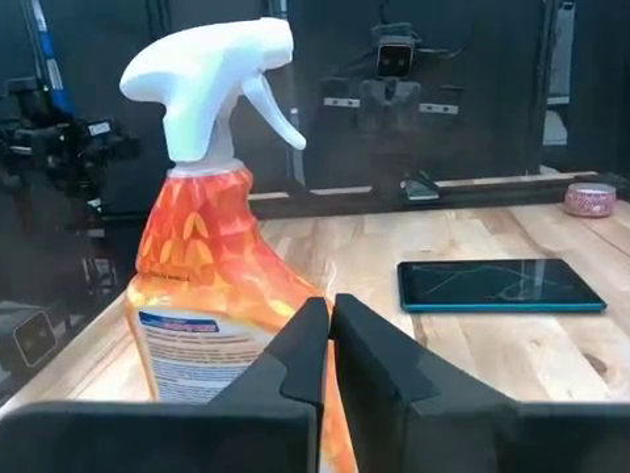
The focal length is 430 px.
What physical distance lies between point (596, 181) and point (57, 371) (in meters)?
0.814

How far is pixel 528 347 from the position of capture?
0.380 meters

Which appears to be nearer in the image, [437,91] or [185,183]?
[185,183]

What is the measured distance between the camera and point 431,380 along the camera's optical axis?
0.213ft

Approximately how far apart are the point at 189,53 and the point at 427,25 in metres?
0.636

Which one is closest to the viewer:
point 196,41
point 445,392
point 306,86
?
point 445,392

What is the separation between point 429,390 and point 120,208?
0.882 m

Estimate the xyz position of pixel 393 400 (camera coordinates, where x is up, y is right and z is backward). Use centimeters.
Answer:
(-2.5, 1.2, -6.5)

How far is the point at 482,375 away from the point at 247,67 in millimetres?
298

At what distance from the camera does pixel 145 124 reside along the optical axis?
2.509 ft

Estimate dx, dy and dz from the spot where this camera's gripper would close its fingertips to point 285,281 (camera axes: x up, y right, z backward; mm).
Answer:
(-5, -19, -112)

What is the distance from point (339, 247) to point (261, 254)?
41.6 centimetres

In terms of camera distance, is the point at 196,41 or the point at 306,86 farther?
the point at 306,86

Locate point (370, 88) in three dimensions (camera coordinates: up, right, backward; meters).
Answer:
(0.202, 0.075, -0.590)

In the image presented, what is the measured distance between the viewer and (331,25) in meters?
0.700

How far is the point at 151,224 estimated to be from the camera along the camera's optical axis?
0.705ft

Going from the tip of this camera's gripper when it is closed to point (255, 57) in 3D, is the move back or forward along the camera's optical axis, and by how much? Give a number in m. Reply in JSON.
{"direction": "forward", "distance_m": 0.075}

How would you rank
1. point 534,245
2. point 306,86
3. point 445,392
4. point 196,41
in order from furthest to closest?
point 306,86 → point 534,245 → point 196,41 → point 445,392

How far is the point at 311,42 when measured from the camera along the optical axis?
27.86 inches

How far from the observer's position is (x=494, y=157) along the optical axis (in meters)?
0.786

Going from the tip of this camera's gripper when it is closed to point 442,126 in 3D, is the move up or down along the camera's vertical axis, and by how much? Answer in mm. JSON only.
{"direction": "up", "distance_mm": 172}

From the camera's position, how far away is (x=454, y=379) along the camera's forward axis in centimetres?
6.5

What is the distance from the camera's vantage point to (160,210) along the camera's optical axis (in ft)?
0.689

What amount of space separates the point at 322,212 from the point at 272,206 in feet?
0.318

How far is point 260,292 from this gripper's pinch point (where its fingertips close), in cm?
10.7

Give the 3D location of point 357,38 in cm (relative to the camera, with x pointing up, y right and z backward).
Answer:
(32.5, 6.9, -70.5)
